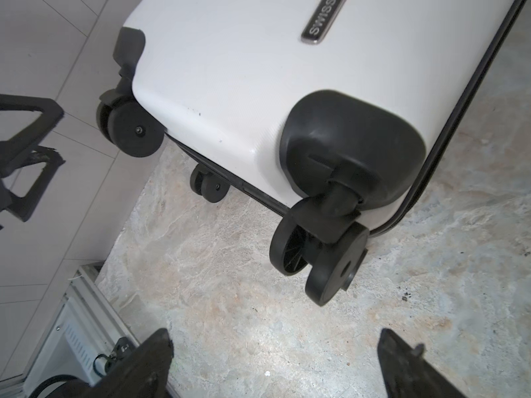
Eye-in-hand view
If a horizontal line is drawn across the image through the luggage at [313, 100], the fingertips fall below it.
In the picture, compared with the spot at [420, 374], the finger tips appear higher.
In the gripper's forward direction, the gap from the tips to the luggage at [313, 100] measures 8 cm.
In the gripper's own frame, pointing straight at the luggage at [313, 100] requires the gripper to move up.
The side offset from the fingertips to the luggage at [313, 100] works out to 3 cm right.
